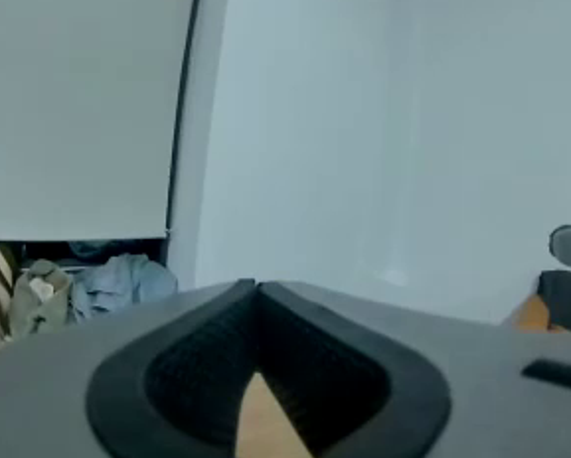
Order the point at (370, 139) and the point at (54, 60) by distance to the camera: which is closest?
the point at (54, 60)
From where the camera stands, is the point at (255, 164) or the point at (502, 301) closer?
the point at (255, 164)
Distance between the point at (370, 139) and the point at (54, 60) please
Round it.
1.36 m
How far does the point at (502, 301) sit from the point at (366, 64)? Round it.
1.29 m
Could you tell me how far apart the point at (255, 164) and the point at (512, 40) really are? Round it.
1.34 m
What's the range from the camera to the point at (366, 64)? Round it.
1.25 m
